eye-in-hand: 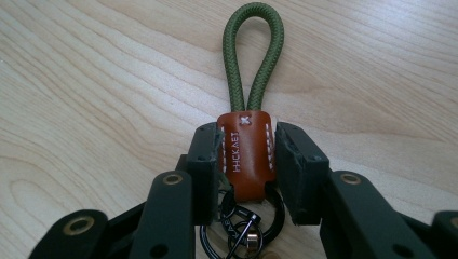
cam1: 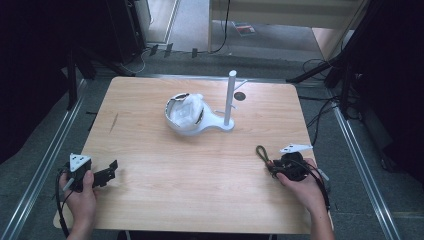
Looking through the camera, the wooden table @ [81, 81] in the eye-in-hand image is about 134 mm away.
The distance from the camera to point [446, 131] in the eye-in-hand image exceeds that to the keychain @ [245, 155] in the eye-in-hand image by 23 mm.
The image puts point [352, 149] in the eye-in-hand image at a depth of 111 mm.
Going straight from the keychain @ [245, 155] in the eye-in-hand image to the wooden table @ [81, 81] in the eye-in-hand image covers 108 mm.
